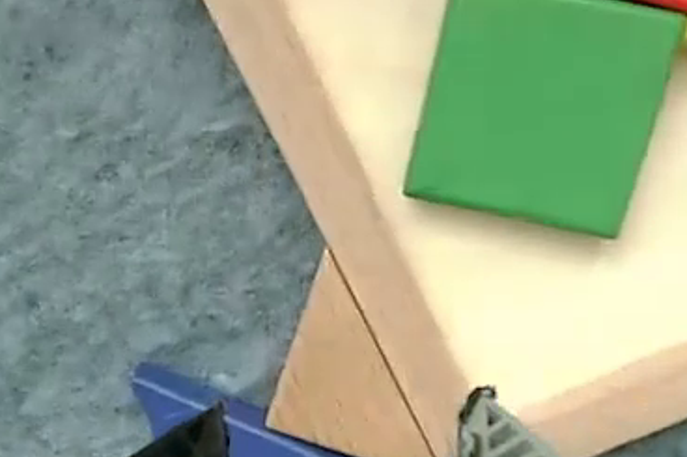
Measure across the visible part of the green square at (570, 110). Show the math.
Real size ≈ 3.4 cm
Edges: (431, 78), (649, 129)
Size in pixels = √((649 - 431)² + (129 - 78)²) = 224 px
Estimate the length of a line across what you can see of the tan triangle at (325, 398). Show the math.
Real size ≈ 2.3 cm
Edges: (271, 427), (387, 367)
Size in pixels = √((387 - 271)² + (427 - 367)²) = 131 px
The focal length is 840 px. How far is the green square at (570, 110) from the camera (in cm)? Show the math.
Depth = focal length · real size / size in pixels = 840 · 3.4 / 224 = 12.8 cm
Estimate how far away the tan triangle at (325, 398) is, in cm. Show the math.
Depth = focal length · real size / size in pixels = 840 · 2.3 / 131 = 14.7 cm
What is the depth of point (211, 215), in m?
0.152
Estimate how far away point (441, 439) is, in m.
0.147
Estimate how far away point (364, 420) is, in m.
0.148
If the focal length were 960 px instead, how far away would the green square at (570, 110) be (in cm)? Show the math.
Depth = focal length · real size / size in pixels = 960 · 3.4 / 224 = 14.6 cm
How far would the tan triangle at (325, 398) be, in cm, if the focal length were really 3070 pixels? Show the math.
Depth = focal length · real size / size in pixels = 3070 · 2.3 / 131 = 53.9 cm
